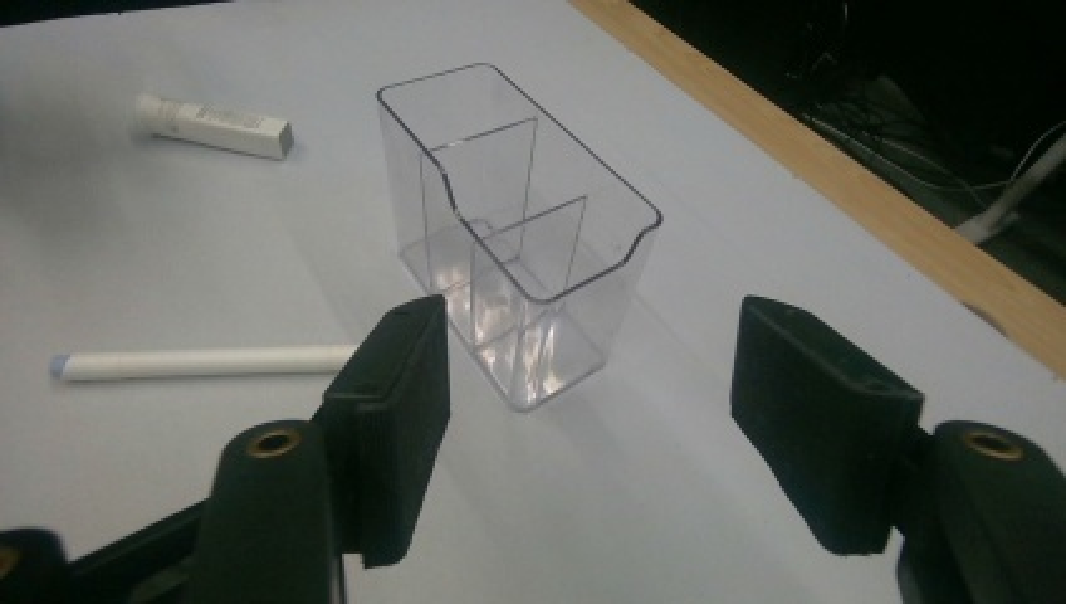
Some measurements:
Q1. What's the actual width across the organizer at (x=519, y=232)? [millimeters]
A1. 155 millimetres, roughly.

